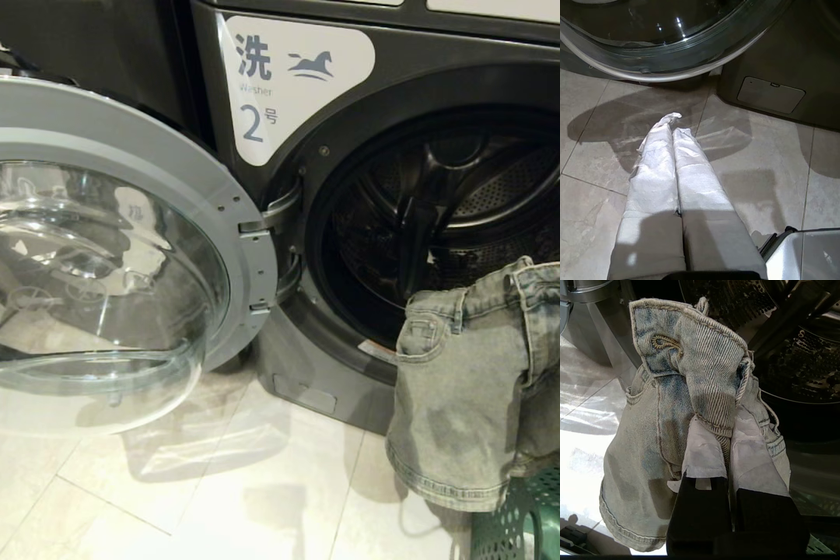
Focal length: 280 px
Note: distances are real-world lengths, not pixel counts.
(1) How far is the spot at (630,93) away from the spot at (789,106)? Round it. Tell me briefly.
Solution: Looks like 19 inches.
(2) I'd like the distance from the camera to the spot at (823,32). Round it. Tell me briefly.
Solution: That's 26 inches.
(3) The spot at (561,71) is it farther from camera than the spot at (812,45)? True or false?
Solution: True
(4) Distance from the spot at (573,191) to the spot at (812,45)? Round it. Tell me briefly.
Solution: Just about 27 inches.
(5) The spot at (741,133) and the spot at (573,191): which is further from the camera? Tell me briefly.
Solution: The spot at (741,133), I'd say.
